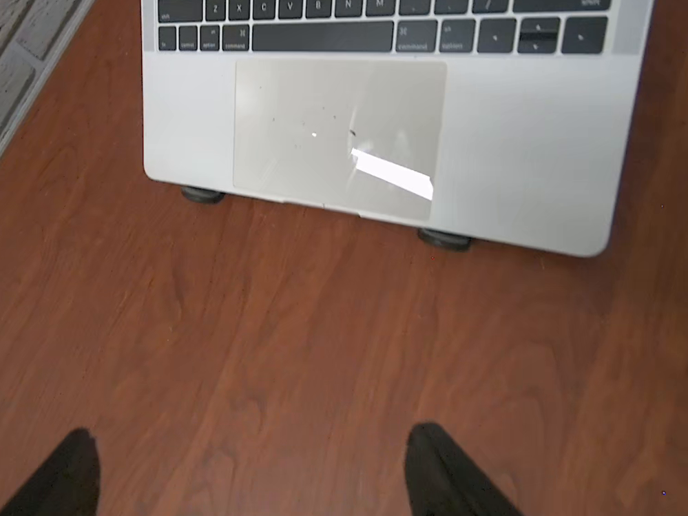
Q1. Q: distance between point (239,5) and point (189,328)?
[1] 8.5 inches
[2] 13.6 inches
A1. [1]

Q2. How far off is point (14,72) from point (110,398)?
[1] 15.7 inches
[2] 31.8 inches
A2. [1]

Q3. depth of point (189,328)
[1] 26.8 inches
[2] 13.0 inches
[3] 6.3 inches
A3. [2]

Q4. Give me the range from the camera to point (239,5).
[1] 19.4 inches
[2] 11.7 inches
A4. [2]

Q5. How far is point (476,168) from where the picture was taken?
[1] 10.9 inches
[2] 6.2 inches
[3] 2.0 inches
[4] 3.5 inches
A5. [1]

